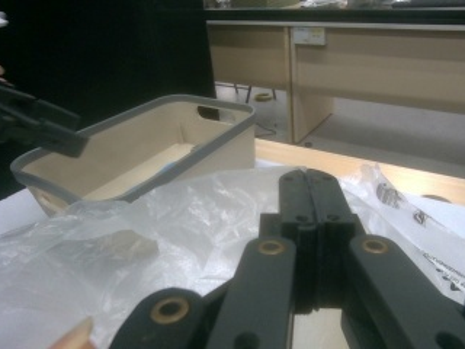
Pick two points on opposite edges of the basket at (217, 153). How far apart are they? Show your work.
True size ~ 27.4 cm
Edges: (24, 184), (255, 118)
Size in the image = sqrt((255 - 24)**2 + (184 - 118)**2) = 240 px
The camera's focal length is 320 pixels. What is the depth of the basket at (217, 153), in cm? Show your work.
Depth = focal length * true size / size in the image = 320 * 27.4 / 240 = 36.5 cm
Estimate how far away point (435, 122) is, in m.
2.195
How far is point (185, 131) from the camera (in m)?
0.562
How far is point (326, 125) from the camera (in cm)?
224.1
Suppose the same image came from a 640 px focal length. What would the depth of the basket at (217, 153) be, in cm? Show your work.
Depth = focal length * true size / size in the image = 640 * 27.4 / 240 = 73.1 cm
